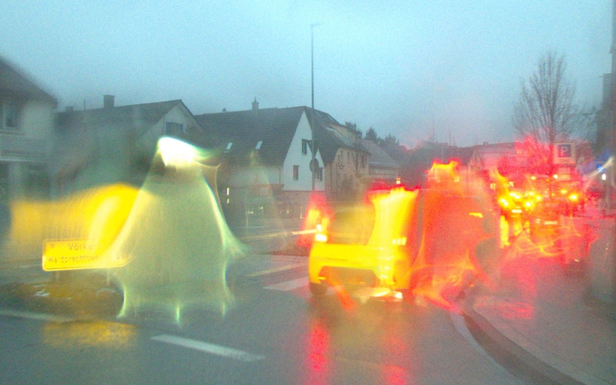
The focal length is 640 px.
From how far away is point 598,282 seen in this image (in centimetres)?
884

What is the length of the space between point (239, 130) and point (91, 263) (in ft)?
175

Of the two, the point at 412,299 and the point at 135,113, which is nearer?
the point at 412,299

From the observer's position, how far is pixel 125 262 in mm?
10103

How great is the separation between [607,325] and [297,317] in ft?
12.4

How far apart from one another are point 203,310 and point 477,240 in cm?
1397

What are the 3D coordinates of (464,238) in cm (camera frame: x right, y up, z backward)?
(511, -145, -2099)

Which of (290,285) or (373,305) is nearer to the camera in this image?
(373,305)

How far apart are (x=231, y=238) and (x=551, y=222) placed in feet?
43.6

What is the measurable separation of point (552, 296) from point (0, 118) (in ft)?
98.3

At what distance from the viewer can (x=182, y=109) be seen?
152ft

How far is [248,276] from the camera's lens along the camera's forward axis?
12.7m

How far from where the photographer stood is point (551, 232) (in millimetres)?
26083

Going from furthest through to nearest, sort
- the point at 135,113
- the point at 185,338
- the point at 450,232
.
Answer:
the point at 135,113, the point at 450,232, the point at 185,338

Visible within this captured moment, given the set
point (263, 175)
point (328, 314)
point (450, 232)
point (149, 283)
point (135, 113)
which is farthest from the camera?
point (263, 175)

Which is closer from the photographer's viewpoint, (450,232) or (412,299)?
(412,299)

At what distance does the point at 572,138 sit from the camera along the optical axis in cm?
2494

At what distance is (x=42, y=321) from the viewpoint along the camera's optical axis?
31.1 feet

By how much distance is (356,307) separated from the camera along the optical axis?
950 cm

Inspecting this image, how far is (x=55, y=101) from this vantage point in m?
35.1

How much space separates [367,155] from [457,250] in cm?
2607

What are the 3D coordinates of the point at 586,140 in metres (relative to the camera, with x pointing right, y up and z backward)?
(10.75, 1.91, -24.80)

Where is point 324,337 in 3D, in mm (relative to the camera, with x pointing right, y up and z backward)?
(247, -2046, -9528)
